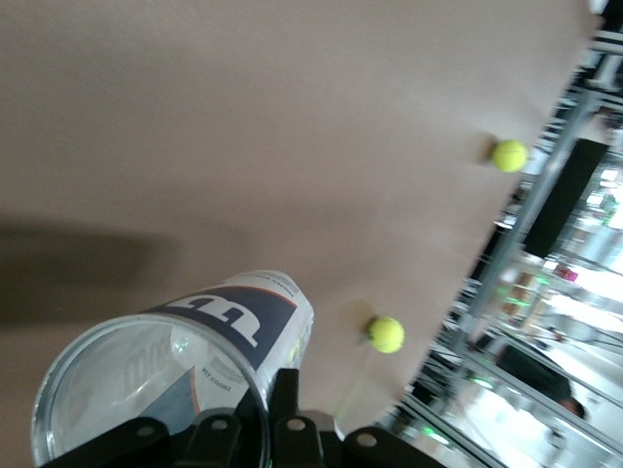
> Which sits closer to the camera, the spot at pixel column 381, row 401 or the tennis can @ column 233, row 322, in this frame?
Pretty sure it's the tennis can @ column 233, row 322.
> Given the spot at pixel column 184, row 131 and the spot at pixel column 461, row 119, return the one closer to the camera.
The spot at pixel column 184, row 131, I think.
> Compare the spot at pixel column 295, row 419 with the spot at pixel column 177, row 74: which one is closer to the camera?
The spot at pixel column 295, row 419, by the look of it.
